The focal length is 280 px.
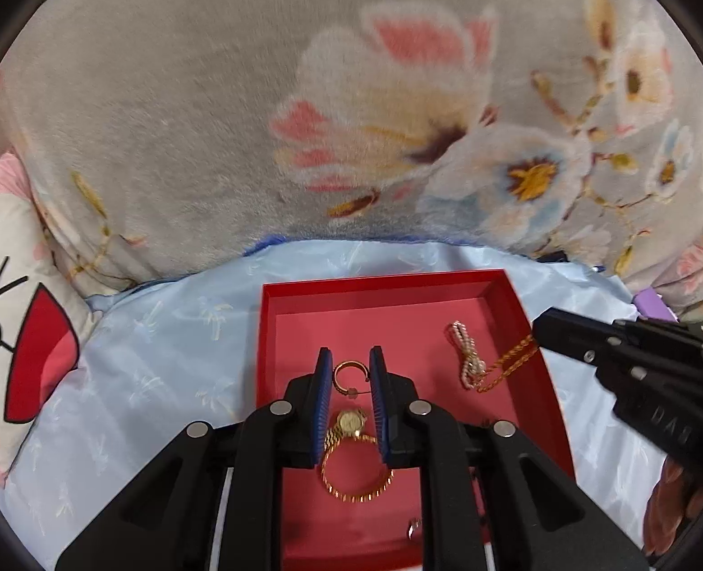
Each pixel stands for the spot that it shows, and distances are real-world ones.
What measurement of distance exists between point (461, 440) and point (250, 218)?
269mm

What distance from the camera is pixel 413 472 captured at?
0.186 m

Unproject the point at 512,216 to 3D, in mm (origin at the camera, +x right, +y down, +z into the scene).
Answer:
(190, -81, 281)

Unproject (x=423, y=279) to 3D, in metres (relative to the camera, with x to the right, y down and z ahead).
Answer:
(0.068, -0.006, 0.256)

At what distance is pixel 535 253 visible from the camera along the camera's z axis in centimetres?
35.7

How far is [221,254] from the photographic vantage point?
11.84 inches

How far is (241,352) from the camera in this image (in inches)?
9.90

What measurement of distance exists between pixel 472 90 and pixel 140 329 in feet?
1.307

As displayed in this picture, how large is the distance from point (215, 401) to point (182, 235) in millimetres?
177

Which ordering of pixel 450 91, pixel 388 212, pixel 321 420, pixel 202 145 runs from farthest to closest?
pixel 388 212 > pixel 202 145 > pixel 450 91 > pixel 321 420

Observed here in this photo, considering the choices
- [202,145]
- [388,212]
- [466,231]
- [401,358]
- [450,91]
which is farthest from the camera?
[466,231]

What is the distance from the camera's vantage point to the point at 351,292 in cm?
26.0

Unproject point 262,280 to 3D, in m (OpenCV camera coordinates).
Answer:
(-0.094, -0.005, 0.282)

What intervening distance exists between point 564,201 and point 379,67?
278 millimetres

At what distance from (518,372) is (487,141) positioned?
0.732 feet

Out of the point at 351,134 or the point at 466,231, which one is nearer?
the point at 351,134

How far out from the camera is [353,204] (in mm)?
265

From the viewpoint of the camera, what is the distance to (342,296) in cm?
26.2

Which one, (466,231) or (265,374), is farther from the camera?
(466,231)

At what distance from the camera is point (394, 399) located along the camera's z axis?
0.083 meters

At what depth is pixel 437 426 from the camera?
68 millimetres

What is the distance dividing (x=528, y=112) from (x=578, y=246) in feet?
0.910

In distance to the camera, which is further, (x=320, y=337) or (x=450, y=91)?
(x=320, y=337)
